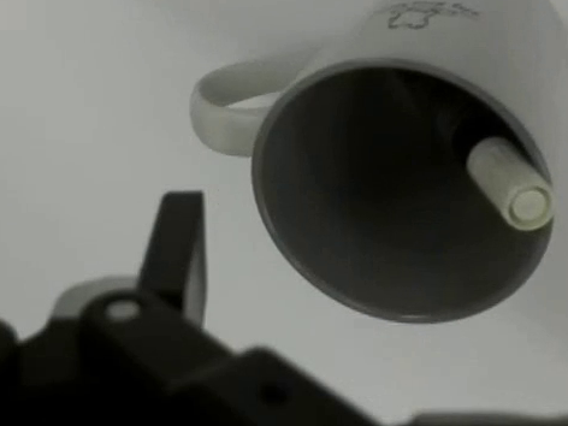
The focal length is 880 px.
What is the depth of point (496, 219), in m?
0.267
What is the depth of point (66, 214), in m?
0.473
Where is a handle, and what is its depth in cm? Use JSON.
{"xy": [216, 120], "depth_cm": 28.5}
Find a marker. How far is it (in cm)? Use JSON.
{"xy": [506, 177], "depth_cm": 22.1}
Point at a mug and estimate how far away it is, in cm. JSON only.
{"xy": [509, 27], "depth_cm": 27.1}
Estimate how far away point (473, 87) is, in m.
0.222
